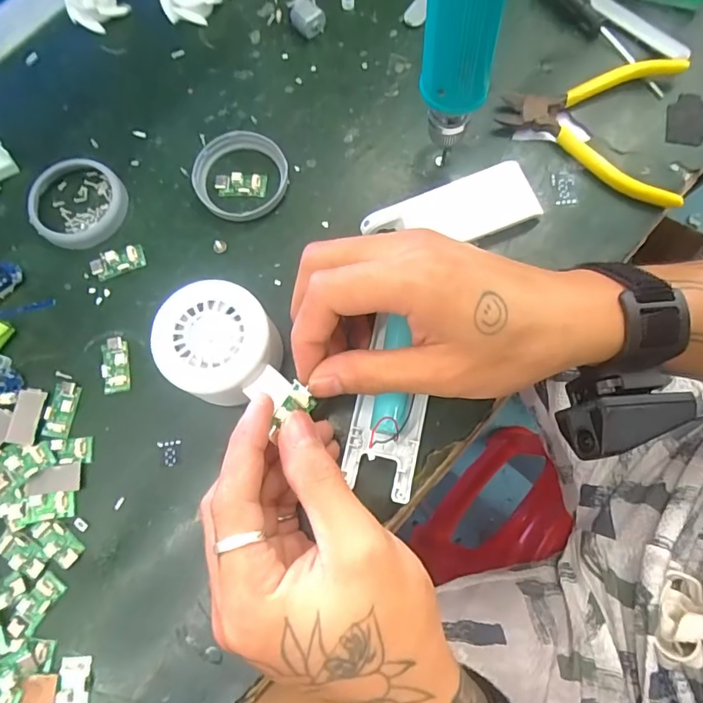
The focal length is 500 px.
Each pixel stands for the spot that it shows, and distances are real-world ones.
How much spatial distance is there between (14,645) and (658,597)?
40.4 cm

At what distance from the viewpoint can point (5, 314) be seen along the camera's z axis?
0.983 ft

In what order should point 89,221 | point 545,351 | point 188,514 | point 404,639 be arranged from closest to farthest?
point 404,639
point 545,351
point 188,514
point 89,221

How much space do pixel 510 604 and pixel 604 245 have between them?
0.931 ft

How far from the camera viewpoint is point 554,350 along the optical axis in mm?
228

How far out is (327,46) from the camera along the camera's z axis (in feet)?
1.135

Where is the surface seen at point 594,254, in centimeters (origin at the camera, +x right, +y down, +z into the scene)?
(14.6, -5.8, 29.8)

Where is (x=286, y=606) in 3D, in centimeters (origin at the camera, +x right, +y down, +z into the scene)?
(-2.5, 9.7, 18.9)

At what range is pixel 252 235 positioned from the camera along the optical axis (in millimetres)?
312

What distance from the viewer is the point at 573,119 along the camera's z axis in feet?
1.062

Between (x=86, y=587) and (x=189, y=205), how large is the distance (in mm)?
227

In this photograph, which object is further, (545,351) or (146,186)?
(146,186)

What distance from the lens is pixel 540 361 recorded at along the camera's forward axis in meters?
0.228

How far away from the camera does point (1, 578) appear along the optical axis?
0.263 m

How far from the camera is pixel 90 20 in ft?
1.140

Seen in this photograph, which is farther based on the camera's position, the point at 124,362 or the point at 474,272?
the point at 124,362

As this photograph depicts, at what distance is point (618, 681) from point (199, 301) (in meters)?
0.392

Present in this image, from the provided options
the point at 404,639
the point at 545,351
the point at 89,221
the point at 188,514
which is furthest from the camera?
the point at 89,221

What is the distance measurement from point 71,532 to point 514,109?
36.8cm

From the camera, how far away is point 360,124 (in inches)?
12.98

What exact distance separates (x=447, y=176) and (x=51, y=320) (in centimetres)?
26.2

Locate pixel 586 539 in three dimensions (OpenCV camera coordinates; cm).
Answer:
(20.6, 16.5, 43.7)

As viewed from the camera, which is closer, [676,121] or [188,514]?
[188,514]
